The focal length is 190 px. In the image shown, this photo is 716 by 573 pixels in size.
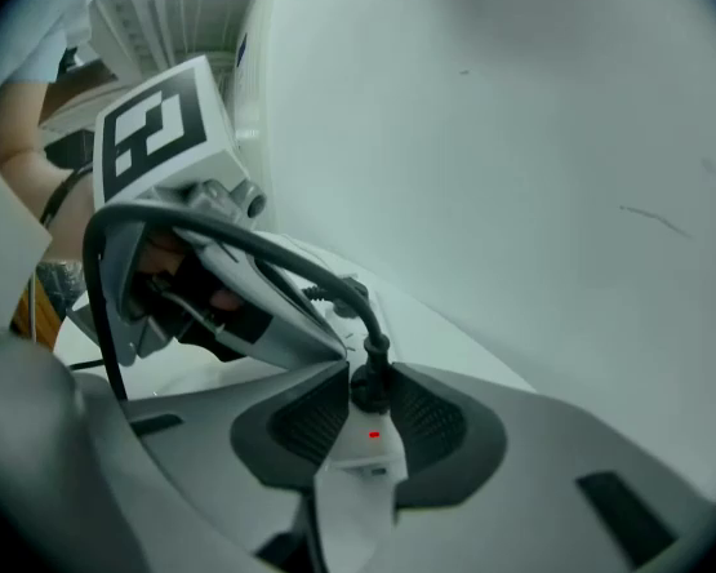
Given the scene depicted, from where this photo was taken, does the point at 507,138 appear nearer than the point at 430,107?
Yes

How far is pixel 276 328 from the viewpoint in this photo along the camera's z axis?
0.297 ft

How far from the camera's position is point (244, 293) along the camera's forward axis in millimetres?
79

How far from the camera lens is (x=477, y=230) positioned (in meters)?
0.137

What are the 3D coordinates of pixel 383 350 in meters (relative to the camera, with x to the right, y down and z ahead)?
(0.014, 0.034, 0.102)

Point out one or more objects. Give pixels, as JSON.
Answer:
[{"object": "black round plug", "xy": [370, 389]}]

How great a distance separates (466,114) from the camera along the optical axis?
0.104m

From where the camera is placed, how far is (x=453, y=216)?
0.500 ft

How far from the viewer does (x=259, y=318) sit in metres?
0.087

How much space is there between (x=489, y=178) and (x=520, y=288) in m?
0.087

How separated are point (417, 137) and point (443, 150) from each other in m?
0.034

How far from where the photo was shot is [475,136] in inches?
4.23

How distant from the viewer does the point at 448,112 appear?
11.5 centimetres

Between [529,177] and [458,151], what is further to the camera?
[458,151]

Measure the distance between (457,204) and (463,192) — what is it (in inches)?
0.45

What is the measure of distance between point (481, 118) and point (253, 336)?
0.668ft

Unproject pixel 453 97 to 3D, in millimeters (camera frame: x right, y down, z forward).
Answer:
(76, -151, 104)

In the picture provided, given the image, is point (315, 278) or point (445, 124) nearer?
point (315, 278)
